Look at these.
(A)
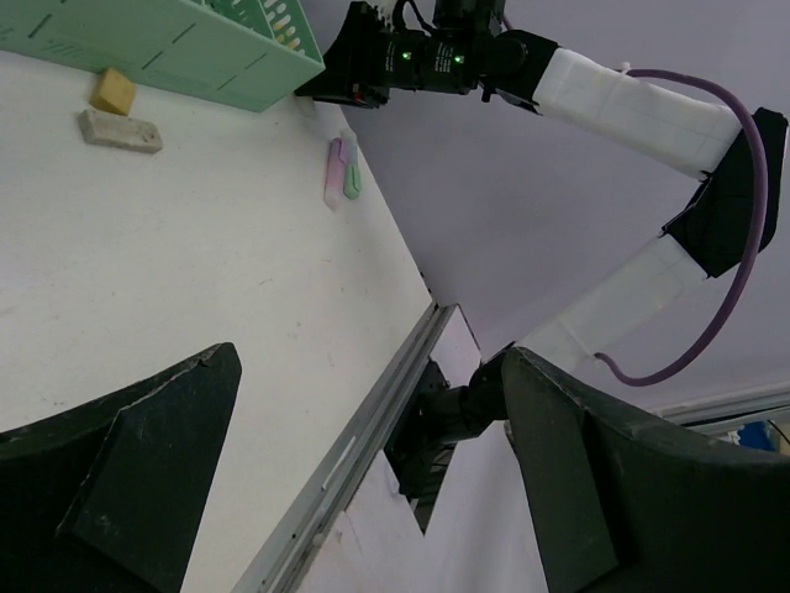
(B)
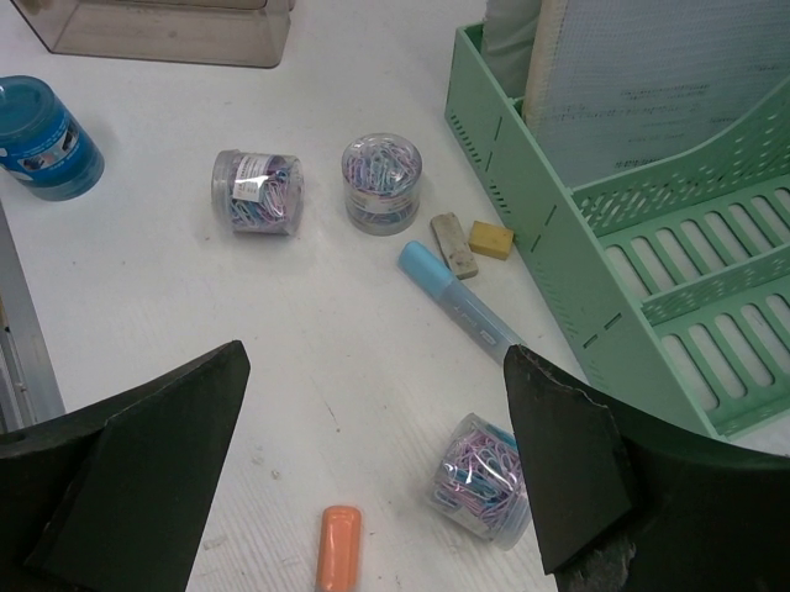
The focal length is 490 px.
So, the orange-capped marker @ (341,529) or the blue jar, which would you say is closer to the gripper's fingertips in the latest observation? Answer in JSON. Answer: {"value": "orange-capped marker"}
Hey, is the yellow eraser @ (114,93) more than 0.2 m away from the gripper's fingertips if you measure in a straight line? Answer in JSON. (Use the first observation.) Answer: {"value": true}
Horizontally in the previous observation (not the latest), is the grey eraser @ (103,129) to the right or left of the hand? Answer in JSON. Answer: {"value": "left"}
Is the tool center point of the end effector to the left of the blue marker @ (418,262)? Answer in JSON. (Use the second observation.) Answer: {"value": true}
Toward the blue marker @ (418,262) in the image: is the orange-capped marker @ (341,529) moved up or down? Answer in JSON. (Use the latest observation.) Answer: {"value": "up"}
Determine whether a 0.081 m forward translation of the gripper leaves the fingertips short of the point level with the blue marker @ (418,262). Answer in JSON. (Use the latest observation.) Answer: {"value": true}
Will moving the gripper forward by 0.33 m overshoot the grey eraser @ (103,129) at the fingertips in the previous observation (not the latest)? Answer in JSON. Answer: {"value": true}
